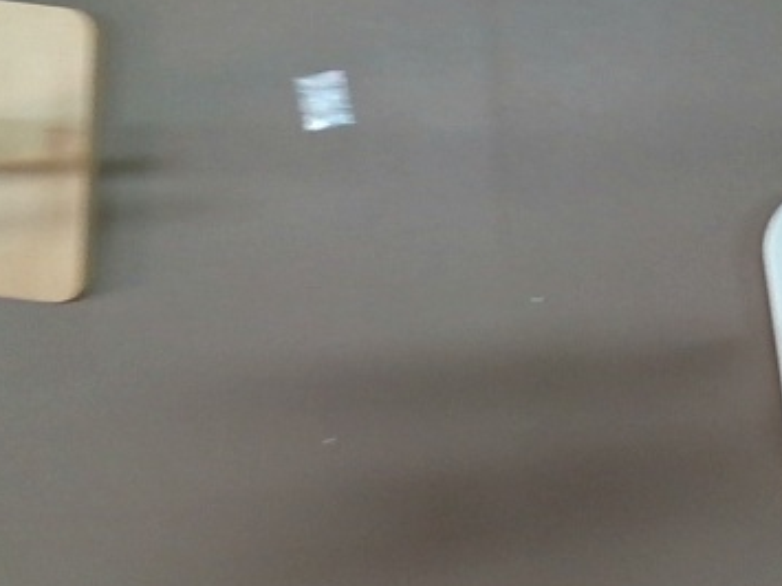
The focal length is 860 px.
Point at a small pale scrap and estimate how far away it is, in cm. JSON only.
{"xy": [327, 102], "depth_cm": 46.9}
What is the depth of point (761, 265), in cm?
48.5
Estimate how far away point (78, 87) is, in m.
0.458
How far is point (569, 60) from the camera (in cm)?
46.7
